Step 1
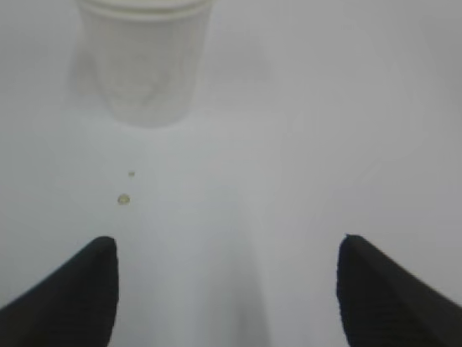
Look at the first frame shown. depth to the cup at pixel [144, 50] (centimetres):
19.9
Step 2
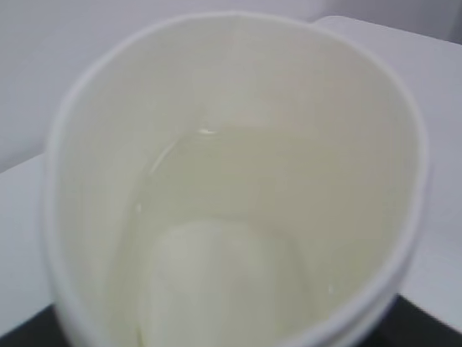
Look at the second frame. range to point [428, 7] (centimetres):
108.2
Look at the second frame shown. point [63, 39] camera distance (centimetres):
43.0
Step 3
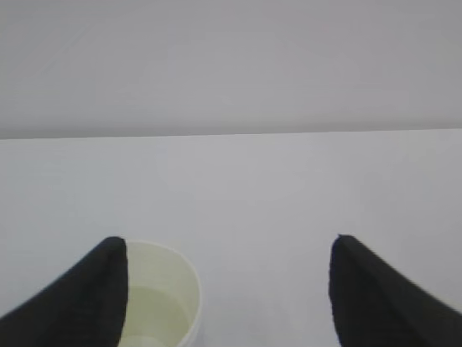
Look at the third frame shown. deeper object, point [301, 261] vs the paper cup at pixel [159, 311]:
point [301, 261]
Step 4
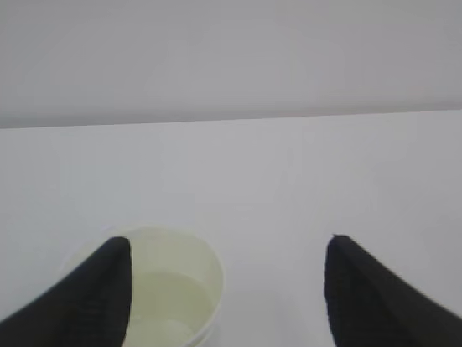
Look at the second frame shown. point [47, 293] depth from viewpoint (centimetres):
32.3
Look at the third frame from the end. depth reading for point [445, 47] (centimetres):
64.2
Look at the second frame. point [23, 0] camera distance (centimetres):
38.2
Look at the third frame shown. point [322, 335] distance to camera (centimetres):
27.6
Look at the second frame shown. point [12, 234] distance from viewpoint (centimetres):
37.1
